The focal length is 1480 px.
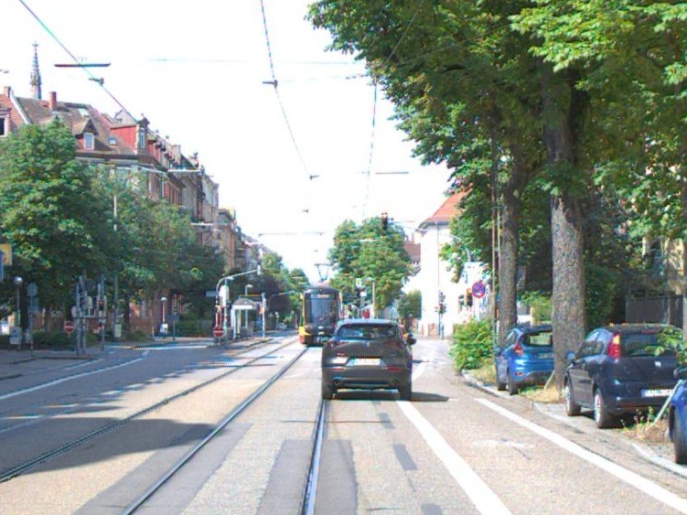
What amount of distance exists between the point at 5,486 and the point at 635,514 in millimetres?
5828

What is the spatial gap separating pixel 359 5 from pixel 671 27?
13.0 metres

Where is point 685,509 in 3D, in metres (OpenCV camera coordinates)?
(2.89, 2.02, 12.35)

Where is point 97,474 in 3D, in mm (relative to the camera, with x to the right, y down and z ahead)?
(-2470, 2070, 14792)

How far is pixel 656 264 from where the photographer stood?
59.8m

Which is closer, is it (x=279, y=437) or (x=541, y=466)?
(x=541, y=466)

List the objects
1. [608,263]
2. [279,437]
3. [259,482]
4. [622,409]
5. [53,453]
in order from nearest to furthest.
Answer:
[259,482] → [53,453] → [279,437] → [622,409] → [608,263]

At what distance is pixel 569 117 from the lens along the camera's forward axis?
30.6 meters

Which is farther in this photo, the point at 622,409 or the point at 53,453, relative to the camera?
the point at 622,409

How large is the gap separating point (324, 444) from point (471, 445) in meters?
1.82

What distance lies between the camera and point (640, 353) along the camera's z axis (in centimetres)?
2198

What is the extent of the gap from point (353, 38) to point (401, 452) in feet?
49.5

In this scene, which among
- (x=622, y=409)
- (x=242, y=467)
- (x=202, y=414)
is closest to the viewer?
(x=242, y=467)

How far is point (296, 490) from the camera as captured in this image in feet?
43.4

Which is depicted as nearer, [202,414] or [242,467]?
[242,467]

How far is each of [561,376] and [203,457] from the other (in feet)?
43.2

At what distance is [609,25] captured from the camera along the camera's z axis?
17.2 meters

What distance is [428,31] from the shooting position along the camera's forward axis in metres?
32.3

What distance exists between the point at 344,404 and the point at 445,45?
8245 mm

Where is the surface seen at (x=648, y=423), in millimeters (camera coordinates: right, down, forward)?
(4157, 2166, 19991)

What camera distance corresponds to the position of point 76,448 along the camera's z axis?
18066 millimetres

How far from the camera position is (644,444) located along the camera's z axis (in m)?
18.2

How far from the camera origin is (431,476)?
14.6 meters
